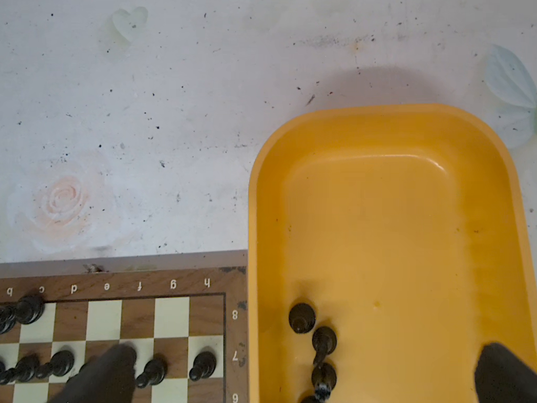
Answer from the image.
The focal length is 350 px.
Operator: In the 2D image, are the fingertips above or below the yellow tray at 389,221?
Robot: below
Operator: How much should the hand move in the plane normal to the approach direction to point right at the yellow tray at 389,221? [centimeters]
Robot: right 6.7 cm, down 7.3 cm
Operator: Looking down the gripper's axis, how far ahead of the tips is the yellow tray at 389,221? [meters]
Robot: approx. 0.160 m
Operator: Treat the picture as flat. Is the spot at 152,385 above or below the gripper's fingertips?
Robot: below
